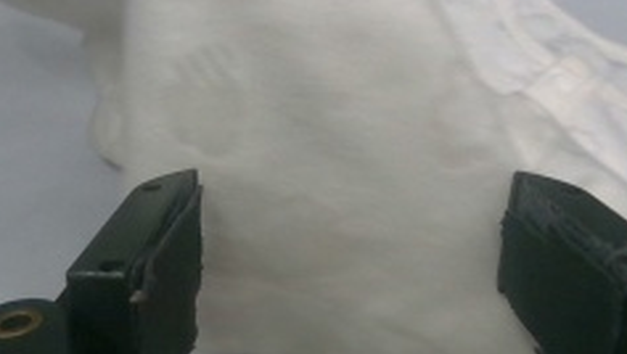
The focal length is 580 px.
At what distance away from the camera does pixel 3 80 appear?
206 mm

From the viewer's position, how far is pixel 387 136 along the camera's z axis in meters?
0.096

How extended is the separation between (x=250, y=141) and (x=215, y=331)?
0.048 metres

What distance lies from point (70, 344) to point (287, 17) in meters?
0.059

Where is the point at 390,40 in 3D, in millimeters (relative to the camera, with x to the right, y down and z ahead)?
(12, -22, 94)

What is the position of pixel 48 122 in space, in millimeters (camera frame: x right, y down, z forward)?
(-92, -19, 197)

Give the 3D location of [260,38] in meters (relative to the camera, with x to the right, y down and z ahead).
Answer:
(-0.009, -0.023, 0.096)

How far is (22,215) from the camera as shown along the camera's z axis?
0.174 meters

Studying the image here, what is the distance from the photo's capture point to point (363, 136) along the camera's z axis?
0.315ft

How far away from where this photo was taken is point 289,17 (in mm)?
94

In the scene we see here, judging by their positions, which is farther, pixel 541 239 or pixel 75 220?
pixel 75 220

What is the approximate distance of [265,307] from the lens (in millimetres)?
117

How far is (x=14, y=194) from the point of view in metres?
0.178

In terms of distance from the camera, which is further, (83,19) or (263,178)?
(83,19)

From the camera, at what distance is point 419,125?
0.096 metres

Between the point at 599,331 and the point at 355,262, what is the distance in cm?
4.2

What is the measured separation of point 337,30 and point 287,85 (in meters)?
0.012

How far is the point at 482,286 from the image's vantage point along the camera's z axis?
10.0 centimetres

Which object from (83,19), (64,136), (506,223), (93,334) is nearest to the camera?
(93,334)

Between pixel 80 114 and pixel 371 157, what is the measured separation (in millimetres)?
140

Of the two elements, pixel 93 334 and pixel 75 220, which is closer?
pixel 93 334

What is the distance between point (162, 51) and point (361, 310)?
0.060m

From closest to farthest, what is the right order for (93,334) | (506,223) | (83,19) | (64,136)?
(93,334)
(506,223)
(83,19)
(64,136)
